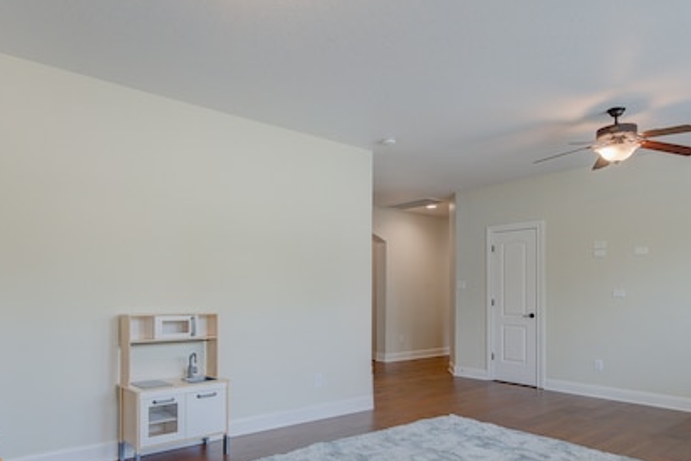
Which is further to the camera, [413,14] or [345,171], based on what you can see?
[345,171]

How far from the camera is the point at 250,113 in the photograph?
433cm

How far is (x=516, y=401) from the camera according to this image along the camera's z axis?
18.4ft

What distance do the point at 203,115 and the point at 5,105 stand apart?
143 cm

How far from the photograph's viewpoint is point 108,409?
11.0 ft

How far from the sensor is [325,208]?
5.02 metres

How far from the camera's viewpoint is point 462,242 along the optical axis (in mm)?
7526

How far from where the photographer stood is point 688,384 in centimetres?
530

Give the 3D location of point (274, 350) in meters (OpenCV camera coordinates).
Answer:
(-0.66, 1.12, 4.43)

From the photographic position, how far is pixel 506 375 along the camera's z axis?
6780 millimetres

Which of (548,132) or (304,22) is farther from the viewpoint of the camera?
(548,132)

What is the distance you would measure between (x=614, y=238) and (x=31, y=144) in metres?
5.96

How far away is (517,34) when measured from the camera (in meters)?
3.13

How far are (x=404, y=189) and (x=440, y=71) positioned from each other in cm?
393

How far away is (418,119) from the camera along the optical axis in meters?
4.50

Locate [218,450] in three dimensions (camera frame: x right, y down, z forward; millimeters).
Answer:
(-999, 1729, 3663)

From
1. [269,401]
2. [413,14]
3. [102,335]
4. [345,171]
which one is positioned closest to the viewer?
[413,14]

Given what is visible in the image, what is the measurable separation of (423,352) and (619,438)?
512 cm

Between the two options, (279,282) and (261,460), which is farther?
(279,282)

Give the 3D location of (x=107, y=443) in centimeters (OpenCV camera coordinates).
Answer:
(-173, 154, 333)

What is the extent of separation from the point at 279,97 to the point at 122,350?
2.28m

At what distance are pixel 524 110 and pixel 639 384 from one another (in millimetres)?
3519

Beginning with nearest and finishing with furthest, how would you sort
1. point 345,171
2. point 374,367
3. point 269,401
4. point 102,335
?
point 102,335 → point 269,401 → point 345,171 → point 374,367
